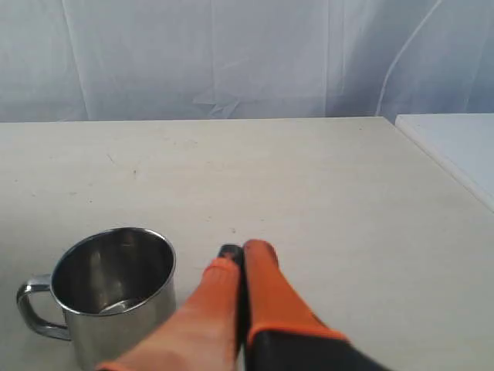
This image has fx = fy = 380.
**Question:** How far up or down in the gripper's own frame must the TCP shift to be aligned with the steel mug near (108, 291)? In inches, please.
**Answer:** 5.3 inches down

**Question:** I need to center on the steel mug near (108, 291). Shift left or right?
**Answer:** Left

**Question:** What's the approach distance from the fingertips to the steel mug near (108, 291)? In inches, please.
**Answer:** About 6.5 inches

